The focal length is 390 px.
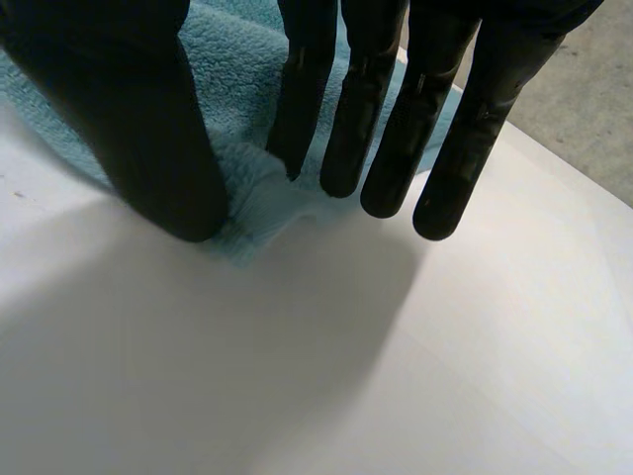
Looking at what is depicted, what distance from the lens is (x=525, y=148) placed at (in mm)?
508

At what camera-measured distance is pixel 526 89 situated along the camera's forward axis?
1.775 feet

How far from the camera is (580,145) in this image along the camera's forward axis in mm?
540

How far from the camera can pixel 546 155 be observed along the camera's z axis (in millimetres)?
529

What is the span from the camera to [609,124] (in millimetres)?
515

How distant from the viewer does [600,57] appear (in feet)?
1.615

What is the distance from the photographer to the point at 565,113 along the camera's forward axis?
1.748 ft

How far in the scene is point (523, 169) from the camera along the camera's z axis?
0.451 m

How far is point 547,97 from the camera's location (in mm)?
534
